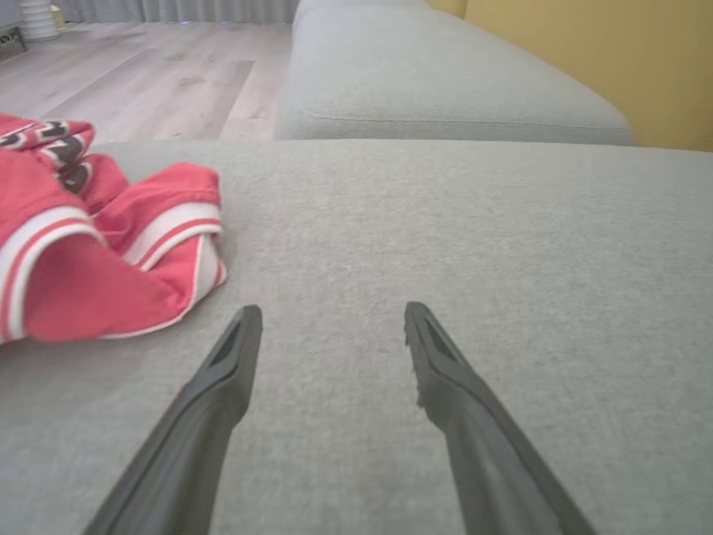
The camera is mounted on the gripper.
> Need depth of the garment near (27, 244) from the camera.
Around 4.9 in
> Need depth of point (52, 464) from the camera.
Around 4.7 in
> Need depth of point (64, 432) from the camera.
Around 5.0 in
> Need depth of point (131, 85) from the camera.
Around 64.6 in
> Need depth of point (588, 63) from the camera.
Around 29.2 in
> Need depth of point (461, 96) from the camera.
Around 21.7 in
